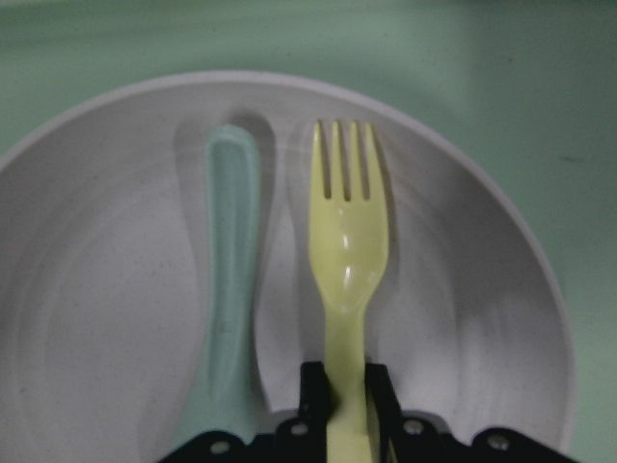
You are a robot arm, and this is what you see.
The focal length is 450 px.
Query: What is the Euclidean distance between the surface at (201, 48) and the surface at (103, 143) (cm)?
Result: 4.3 cm
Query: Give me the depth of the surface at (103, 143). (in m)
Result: 0.130 m
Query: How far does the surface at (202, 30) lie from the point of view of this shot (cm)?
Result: 14.1 cm
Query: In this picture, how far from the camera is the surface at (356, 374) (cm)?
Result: 14.7 cm
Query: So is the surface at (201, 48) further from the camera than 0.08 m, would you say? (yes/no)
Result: yes
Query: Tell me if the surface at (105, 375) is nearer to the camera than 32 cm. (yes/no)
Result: yes
